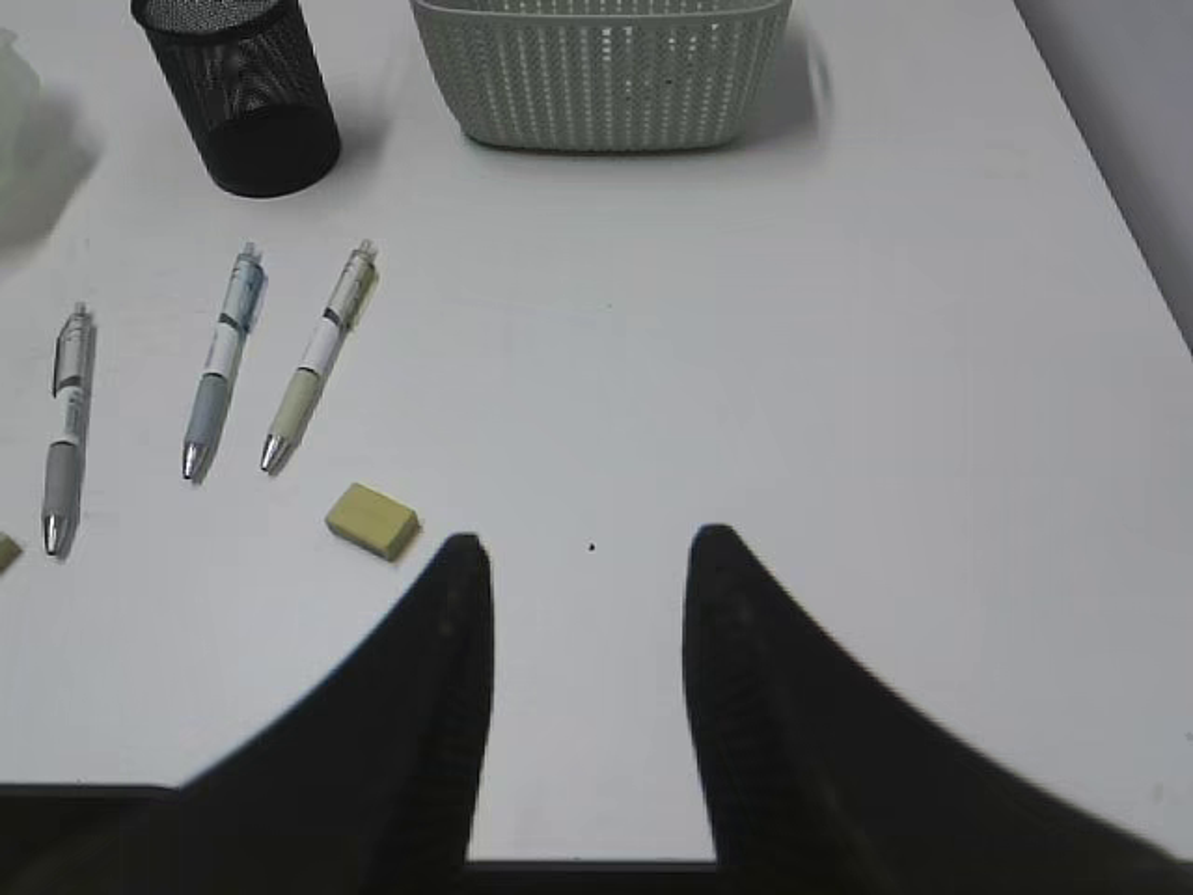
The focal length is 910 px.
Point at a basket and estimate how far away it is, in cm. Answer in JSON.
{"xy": [597, 75], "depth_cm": 48.0}
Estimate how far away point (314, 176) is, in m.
0.523
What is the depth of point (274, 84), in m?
0.479
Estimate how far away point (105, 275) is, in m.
0.483
